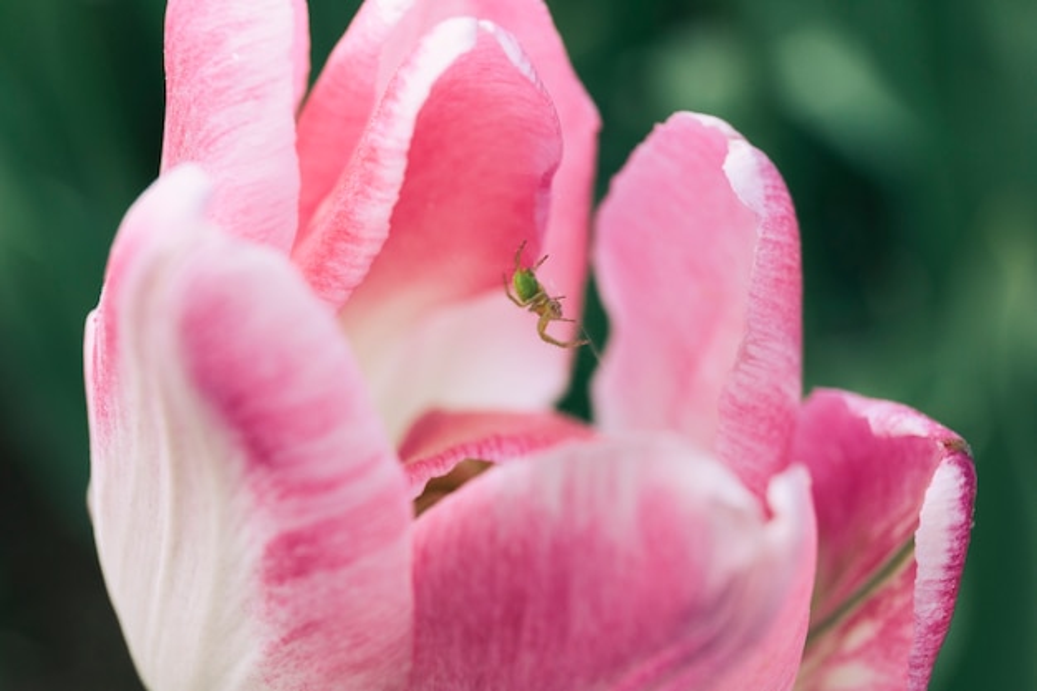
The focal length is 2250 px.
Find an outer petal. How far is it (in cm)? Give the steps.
Pixel: (703, 295)
Opposite edges: (683, 113), (756, 491)
Apparent size = sqrt((756 - 683)^2 + (491 - 113)^2) = 385 px
True size: about 3.2 cm
Distance from the camera = focal length * true size / apparent size = 2250 * 3.2 / 385 = 18.7 cm
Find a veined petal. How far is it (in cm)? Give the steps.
Pixel: (446, 231)
Opposite edges: (400, 436), (463, 19)
Apparent size = sqrt((463 - 400)^2 + (436 - 19)^2) = 422 px
True size: about 3.3 cm
Distance from the camera = focal length * true size / apparent size = 2250 * 3.3 / 422 = 17.6 cm
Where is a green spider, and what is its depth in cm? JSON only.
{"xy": [537, 300], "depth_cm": 18.1}
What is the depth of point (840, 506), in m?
0.17
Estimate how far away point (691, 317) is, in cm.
19.1
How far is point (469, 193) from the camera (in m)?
0.17
